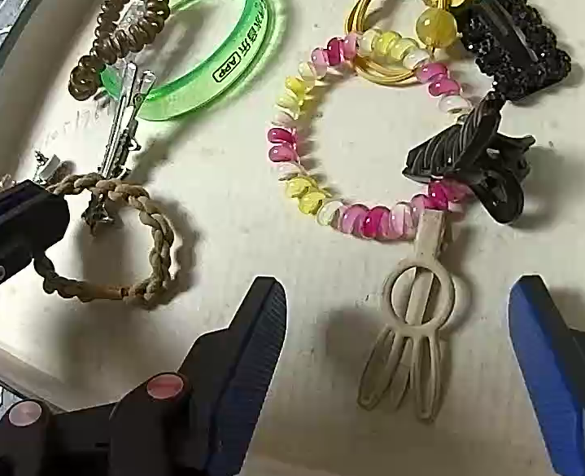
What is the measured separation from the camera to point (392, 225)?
136 millimetres

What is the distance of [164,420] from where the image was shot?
7.7 cm

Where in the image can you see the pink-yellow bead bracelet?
[360,129]

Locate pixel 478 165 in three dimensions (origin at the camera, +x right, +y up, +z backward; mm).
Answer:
(47, 18, -120)

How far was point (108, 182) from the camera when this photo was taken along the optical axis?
176 mm

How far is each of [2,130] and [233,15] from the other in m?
0.132

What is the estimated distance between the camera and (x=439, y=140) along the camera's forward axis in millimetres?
131

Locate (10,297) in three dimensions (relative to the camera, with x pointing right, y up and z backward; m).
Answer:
(-0.124, -0.030, -0.193)

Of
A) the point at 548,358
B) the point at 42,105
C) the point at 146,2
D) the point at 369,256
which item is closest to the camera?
the point at 548,358

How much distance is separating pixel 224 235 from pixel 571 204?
106mm

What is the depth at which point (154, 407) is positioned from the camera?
0.080m

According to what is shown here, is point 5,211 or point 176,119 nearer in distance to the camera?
point 5,211

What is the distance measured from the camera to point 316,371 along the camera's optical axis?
13.6 cm

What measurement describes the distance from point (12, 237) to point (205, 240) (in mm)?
66

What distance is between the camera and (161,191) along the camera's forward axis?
0.581 feet

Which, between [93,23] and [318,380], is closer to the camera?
[318,380]

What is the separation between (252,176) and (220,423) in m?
0.098

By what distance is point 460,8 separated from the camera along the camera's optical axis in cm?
14.1
